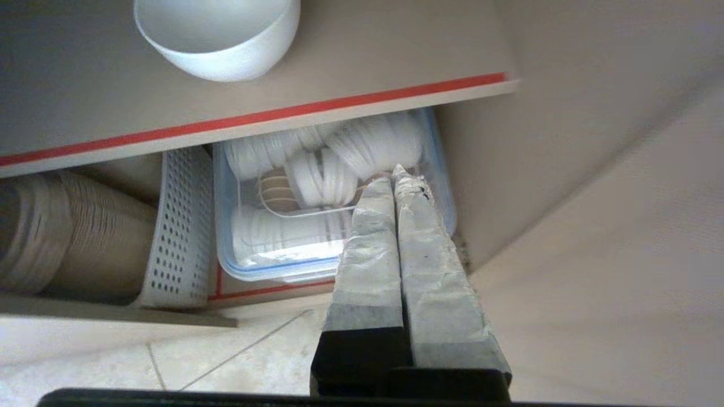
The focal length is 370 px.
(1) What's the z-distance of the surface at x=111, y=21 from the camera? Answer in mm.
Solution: Depth: 348 mm.
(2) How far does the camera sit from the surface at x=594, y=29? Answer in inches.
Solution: It's roughly 6.9 in from the lens.
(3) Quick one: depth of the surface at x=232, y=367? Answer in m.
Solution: Maybe 0.704 m.
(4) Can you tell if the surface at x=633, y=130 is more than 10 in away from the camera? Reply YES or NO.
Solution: NO
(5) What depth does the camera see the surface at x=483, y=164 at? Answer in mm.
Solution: Roughly 376 mm from the viewpoint.
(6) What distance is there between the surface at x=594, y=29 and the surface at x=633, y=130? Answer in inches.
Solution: About 2.2 in.
